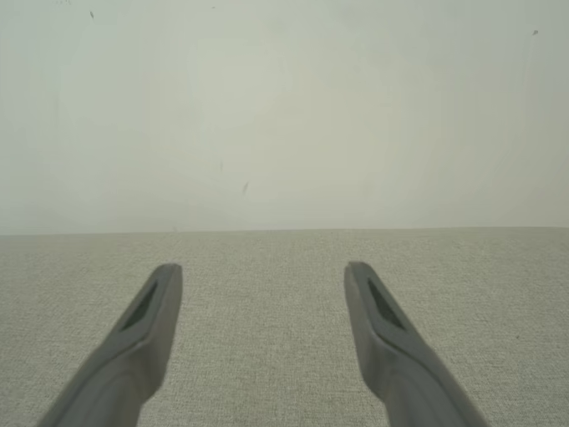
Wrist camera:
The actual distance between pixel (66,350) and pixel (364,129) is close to 44 cm.
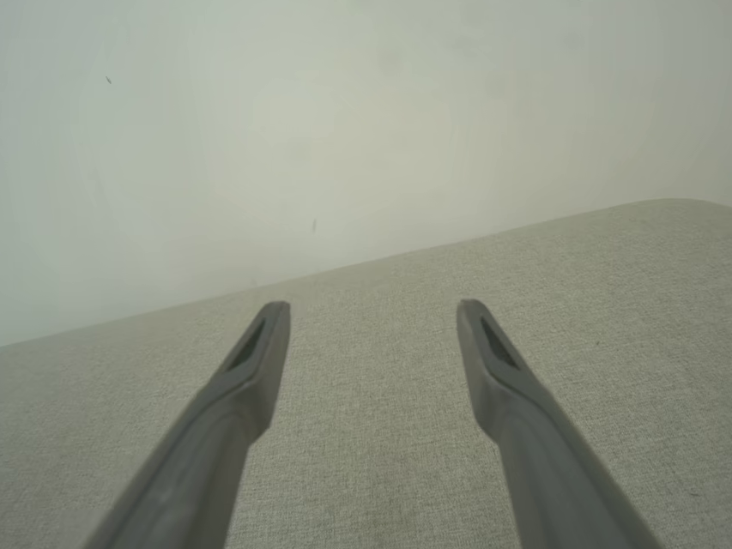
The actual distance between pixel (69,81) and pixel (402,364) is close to 53 cm.
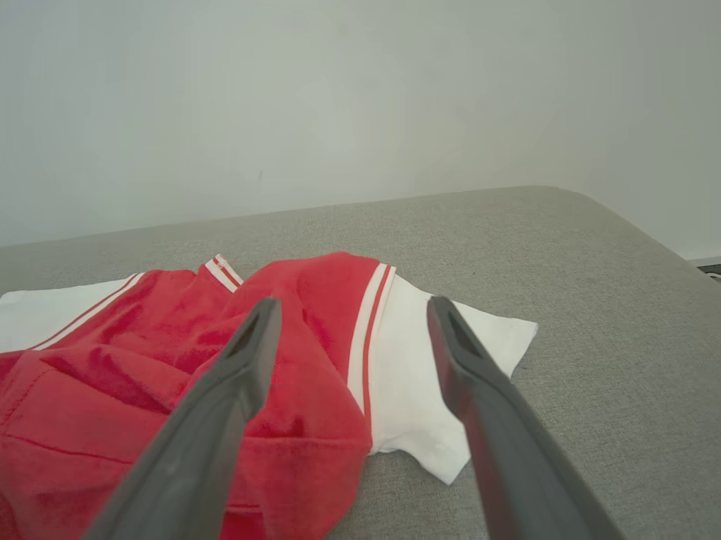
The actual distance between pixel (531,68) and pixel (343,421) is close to 57 cm.
